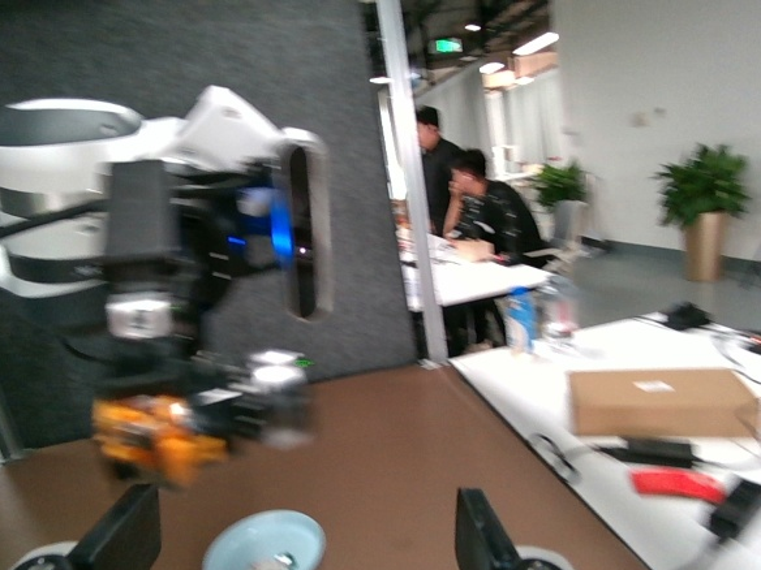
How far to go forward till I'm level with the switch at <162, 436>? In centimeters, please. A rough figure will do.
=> 2 cm more.
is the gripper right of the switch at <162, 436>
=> yes
